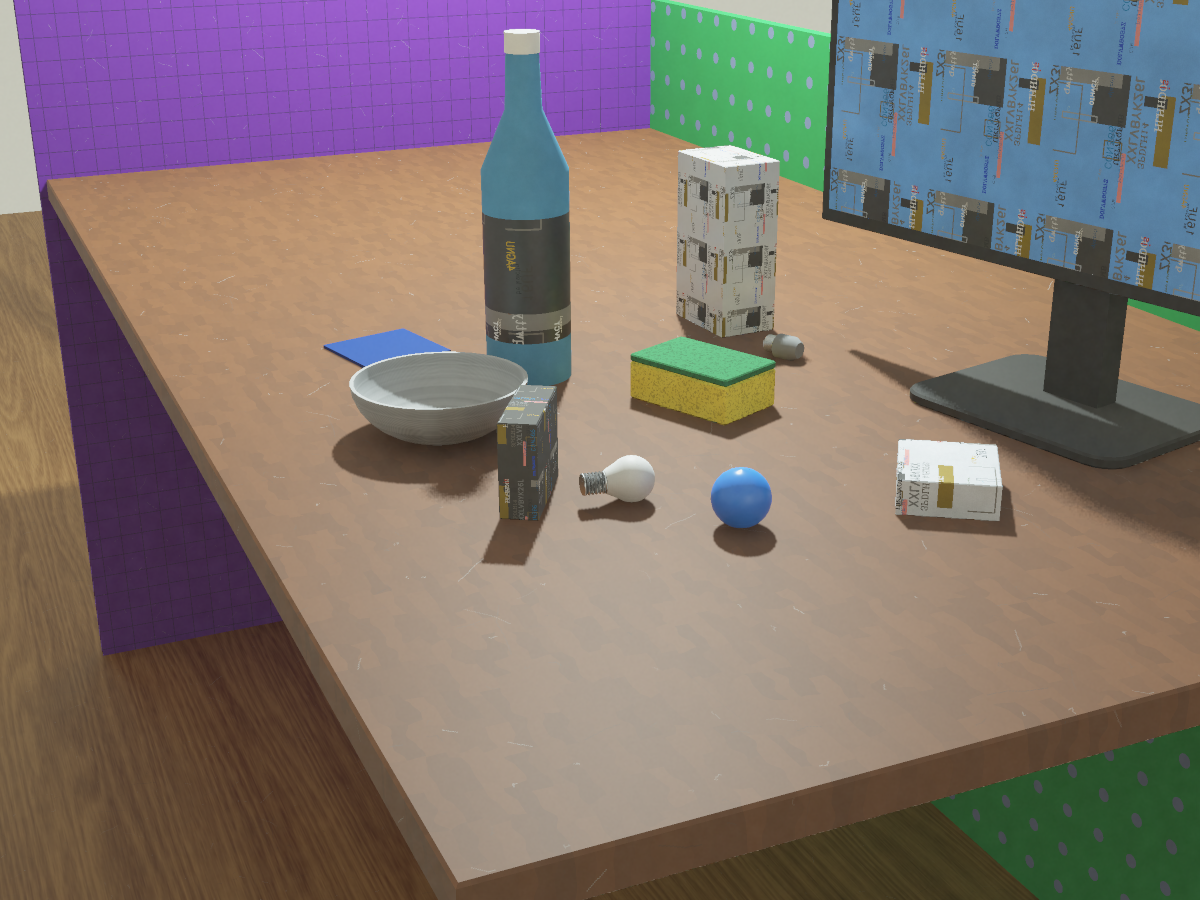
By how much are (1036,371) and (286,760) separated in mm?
1269

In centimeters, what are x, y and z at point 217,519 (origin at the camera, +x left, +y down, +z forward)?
(60.5, 11.0, 250.7)

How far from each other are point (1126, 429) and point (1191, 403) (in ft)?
0.309

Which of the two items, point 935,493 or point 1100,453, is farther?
point 1100,453

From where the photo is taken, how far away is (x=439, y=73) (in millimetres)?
2412

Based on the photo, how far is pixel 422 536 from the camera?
1105 mm

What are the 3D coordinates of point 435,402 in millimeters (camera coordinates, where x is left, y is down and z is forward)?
(138, -40, 1335)

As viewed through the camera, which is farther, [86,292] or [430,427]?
[86,292]

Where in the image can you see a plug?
[784, 346]

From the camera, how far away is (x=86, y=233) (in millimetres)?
1935

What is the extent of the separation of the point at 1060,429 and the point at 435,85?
1.413 meters

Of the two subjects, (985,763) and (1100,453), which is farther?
(1100,453)

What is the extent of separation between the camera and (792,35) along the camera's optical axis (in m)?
2.140

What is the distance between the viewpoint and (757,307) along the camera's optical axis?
153.4 centimetres

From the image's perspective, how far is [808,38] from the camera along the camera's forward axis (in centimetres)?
210.4

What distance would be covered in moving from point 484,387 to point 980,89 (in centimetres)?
48.2

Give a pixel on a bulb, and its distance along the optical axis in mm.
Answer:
(621, 479), 1140 mm

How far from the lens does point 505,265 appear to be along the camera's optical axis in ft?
4.459

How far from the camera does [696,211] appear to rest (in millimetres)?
1529
